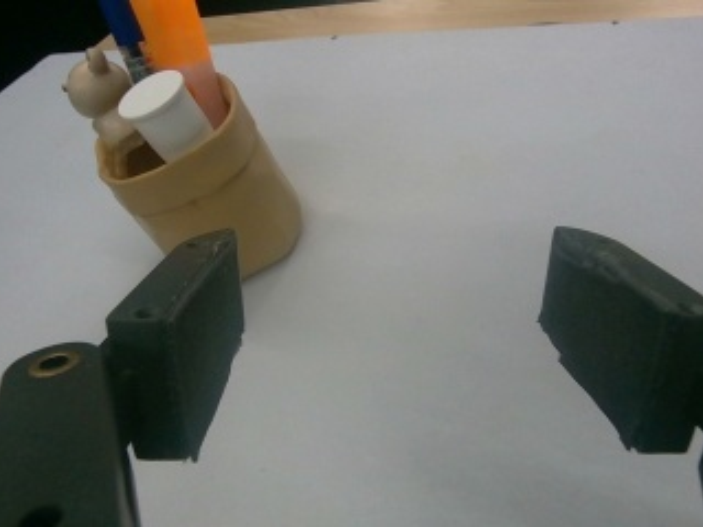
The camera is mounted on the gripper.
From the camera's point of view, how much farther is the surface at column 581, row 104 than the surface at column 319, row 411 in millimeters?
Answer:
66
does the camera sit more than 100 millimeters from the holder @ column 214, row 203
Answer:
yep
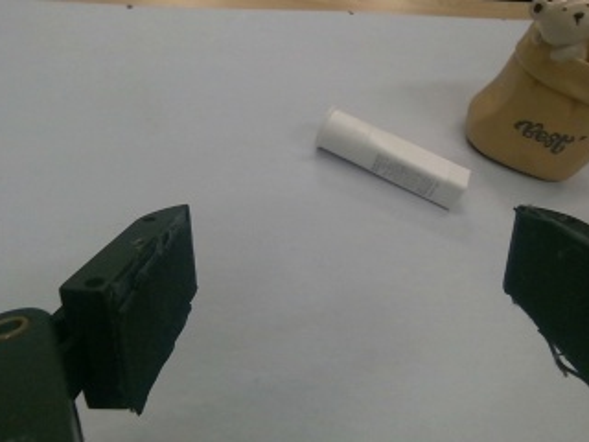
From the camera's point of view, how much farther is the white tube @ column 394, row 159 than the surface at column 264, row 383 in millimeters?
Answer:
72
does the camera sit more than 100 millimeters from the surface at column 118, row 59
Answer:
yep
